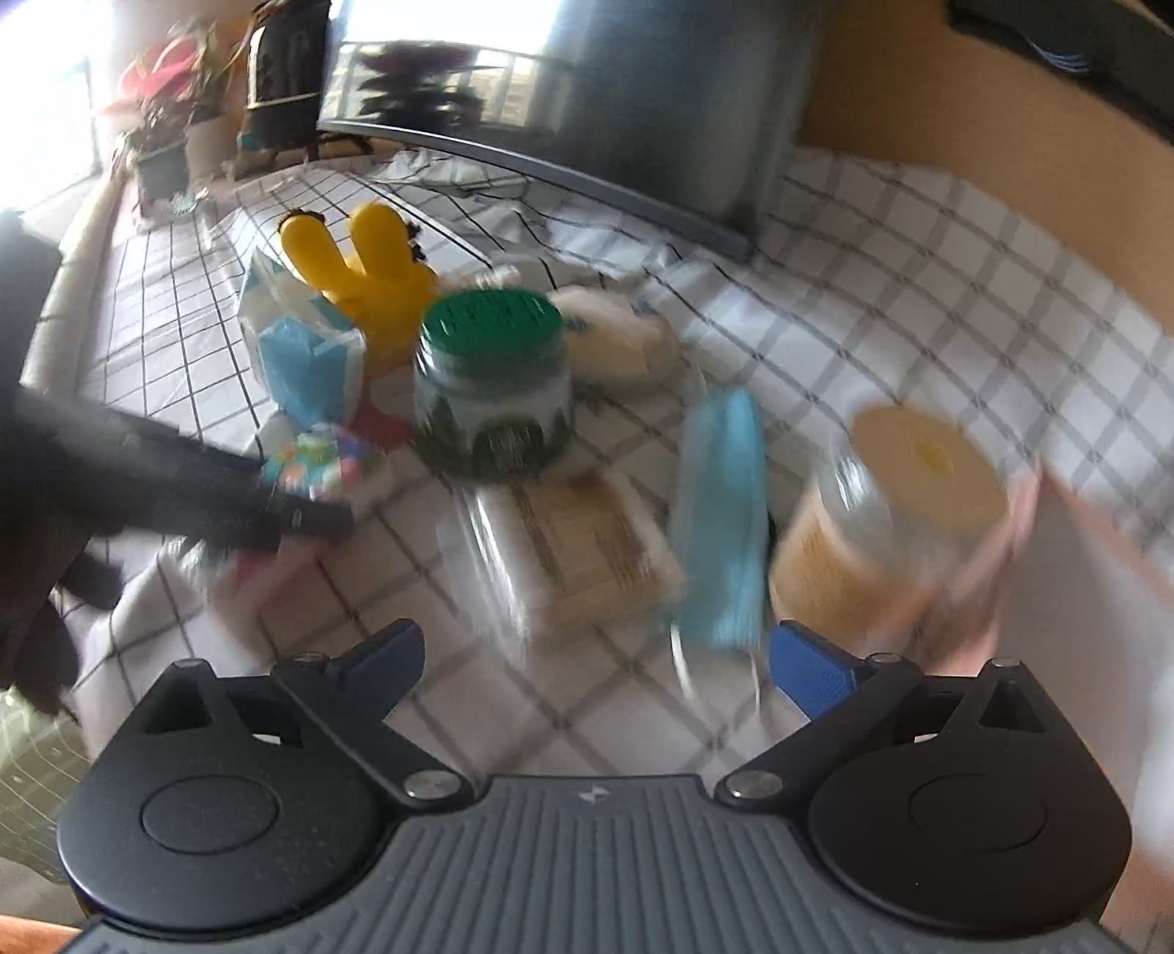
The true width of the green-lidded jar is 7.1 cm.
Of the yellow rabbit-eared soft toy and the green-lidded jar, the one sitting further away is the yellow rabbit-eared soft toy.
